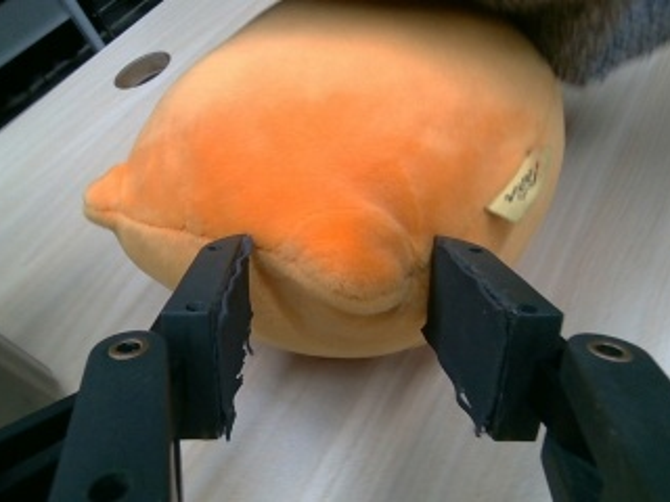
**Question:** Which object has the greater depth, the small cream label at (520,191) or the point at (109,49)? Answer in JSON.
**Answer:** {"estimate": "point at (109,49)"}

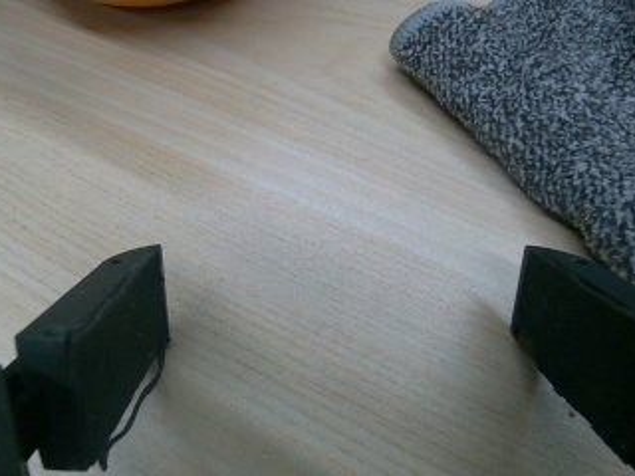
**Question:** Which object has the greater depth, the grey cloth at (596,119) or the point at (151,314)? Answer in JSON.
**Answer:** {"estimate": "grey cloth at (596,119)"}

